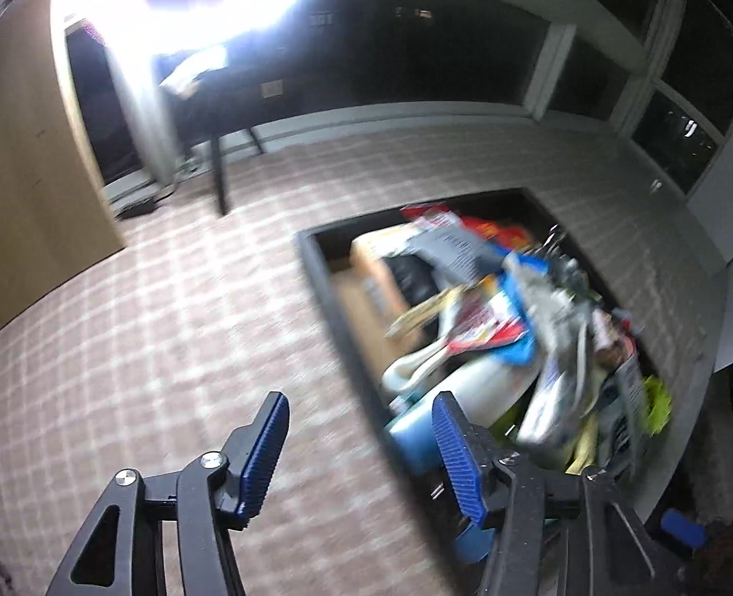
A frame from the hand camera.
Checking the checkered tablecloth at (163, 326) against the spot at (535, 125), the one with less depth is the checkered tablecloth at (163, 326).
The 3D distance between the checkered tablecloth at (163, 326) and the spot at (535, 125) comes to 34.6 in.
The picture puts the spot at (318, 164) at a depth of 16.6 in.
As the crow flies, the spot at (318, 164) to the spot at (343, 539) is 17.7 in.
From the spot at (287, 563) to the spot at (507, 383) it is 8.8 in.
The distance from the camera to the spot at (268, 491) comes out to 8.2 in.
